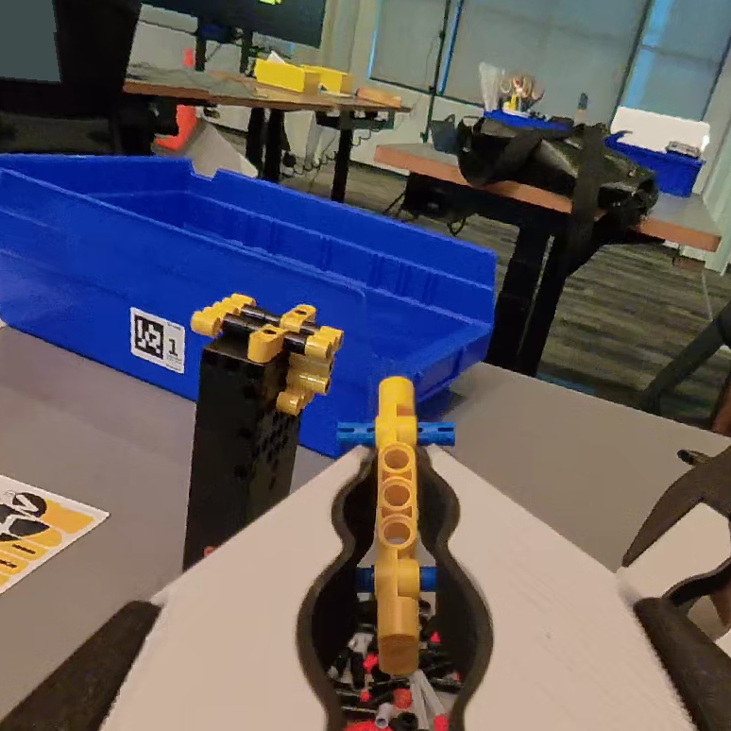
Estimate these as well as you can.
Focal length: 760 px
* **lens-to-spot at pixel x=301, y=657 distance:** 8.2 centimeters
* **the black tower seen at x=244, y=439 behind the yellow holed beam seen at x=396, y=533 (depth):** 14.9 centimeters
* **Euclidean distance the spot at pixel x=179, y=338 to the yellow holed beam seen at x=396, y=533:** 35.9 centimeters
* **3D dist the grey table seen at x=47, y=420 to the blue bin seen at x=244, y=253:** 14.0 centimeters
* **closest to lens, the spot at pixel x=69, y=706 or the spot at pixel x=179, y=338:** the spot at pixel x=69, y=706
